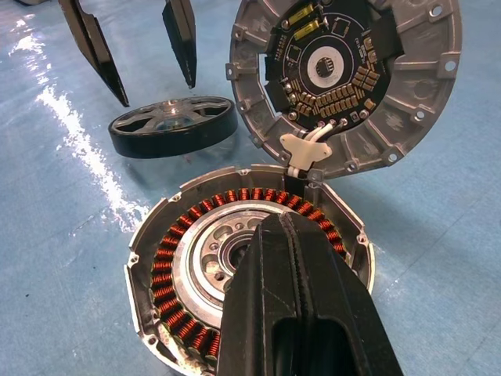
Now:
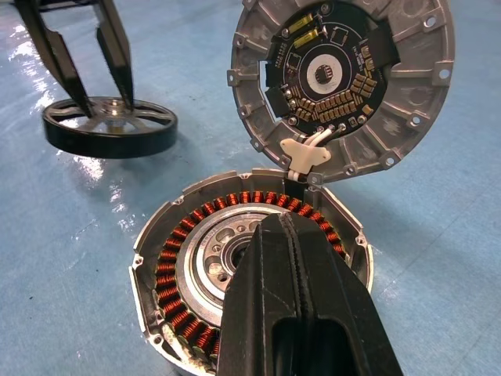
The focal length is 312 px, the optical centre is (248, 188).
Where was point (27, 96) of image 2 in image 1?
[27, 91]
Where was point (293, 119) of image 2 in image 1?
[294, 114]
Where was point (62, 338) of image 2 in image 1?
[57, 337]
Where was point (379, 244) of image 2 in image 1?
[381, 242]
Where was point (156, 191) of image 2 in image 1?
[155, 187]
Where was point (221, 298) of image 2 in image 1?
[219, 297]
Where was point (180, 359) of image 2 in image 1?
[175, 360]
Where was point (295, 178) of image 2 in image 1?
[295, 175]
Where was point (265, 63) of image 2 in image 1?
[265, 56]
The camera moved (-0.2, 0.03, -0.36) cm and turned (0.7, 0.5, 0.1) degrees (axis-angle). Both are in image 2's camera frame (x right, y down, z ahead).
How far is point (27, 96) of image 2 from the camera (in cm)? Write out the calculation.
Same point in image 1: (27, 91)
Lens distortion: small
With the camera's turn undone = (27, 91) rotated by (-0.7, -0.5, -0.1) degrees = (24, 95)
Disparity in x = 24 - 27 = -3 px, too small to triangulate
Estimated depth: about 32.8 cm
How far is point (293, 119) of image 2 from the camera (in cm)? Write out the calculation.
Same point in image 1: (294, 114)
Lens distortion: small
With the camera's turn undone = (294, 114) rotated by (-0.7, -0.5, -0.1) degrees = (291, 118)
Disparity in x = 291 - 293 = -2 px, too small to triangulate
Estimated depth: about 14.8 cm
